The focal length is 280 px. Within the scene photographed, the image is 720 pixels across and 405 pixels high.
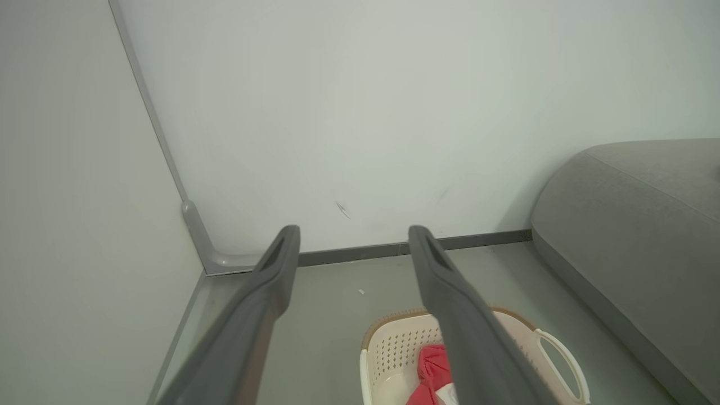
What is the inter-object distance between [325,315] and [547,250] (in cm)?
55.3

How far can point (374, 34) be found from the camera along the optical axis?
1.574 ft

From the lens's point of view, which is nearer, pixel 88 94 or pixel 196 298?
pixel 88 94

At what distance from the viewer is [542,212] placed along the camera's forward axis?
673mm

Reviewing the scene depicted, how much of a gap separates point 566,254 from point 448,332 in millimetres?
693

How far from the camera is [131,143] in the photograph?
423 millimetres

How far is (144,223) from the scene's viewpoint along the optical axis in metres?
0.44

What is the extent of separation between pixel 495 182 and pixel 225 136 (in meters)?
0.62

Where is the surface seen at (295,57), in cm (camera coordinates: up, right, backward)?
(24.2, -11.4, -48.3)

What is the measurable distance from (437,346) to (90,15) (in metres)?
0.72

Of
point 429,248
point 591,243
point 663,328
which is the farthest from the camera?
point 591,243

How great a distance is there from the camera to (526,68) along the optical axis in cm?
54.3

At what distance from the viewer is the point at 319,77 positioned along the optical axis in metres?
0.51

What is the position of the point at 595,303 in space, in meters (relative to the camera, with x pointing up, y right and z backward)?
(-0.225, 0.487, -0.556)

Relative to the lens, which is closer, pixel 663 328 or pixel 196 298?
pixel 663 328

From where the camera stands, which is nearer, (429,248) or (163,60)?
(429,248)

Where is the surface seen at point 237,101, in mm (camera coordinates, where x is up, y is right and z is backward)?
(172, -227, -506)

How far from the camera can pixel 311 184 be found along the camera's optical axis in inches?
24.37

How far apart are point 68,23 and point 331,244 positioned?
603 millimetres

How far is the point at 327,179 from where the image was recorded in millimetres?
616

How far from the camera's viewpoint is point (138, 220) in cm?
42.9

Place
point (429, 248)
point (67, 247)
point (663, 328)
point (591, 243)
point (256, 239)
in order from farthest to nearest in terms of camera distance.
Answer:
point (256, 239) → point (591, 243) → point (663, 328) → point (67, 247) → point (429, 248)

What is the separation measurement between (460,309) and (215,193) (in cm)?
62.2
